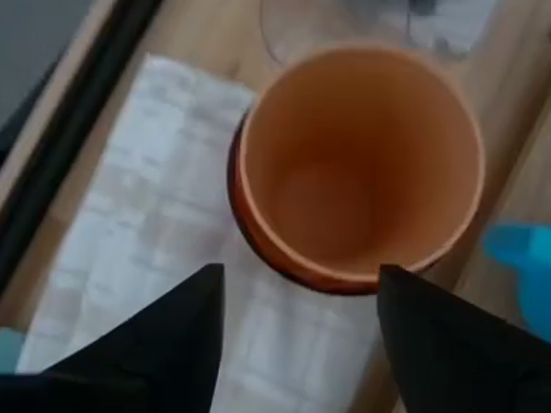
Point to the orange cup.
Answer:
(358, 163)

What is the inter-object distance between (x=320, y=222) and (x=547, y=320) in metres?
0.124

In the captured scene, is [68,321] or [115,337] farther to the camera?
[68,321]

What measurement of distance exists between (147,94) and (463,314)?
246 millimetres

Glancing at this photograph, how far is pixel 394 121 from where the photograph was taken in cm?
18.7

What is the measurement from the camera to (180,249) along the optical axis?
0.850 ft

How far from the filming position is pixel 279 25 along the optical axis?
30.9cm

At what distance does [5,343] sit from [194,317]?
0.828 ft

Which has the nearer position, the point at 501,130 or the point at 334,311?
the point at 334,311

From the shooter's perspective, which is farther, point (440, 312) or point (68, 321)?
point (68, 321)

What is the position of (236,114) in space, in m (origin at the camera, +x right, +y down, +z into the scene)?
(-0.023, -0.055, 0.280)

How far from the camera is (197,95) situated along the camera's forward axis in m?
0.279

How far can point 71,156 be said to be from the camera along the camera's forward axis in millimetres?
295

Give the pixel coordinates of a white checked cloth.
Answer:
(166, 251)

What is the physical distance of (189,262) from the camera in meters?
0.260

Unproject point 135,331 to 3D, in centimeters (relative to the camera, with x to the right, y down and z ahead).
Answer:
(-2.1, 1.9, 7.0)

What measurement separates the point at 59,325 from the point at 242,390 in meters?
0.111

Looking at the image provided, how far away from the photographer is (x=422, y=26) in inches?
11.91

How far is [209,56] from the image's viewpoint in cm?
30.8
